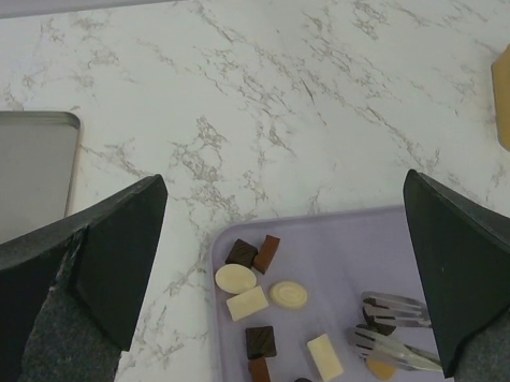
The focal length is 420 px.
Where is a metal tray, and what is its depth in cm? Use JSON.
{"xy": [5, 162], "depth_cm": 45.2}
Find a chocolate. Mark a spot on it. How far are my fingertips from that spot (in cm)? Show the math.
Where the fingertips would meet: pixel (282, 184), depth: about 14.9 cm
Chocolate: pixel (261, 346), depth: about 38.4 cm
Ahead = object depth - fingertip depth = 38.4 - 14.9 = 23.5 cm
Right of the fingertips: about -2.2 cm
Down from the fingertips: about 17.8 cm
Total distance = sqrt(ahead^2 + right^2 + down^2) = sqrt(23.5^2 + (-2.2)^2 + 17.8^2) = 29.6 cm
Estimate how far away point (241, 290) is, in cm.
40.5
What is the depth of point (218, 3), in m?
0.653
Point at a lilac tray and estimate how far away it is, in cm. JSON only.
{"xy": [341, 254], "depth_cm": 45.7}
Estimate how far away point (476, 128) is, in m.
0.602
